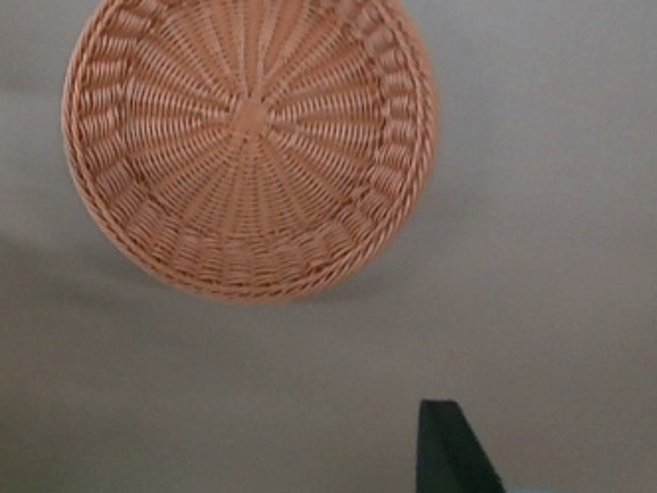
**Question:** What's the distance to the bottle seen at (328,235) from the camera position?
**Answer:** bottle not visible

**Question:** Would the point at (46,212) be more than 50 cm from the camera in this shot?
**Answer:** yes

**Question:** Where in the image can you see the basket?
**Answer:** (248,111)

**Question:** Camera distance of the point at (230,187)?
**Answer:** 64.5 cm

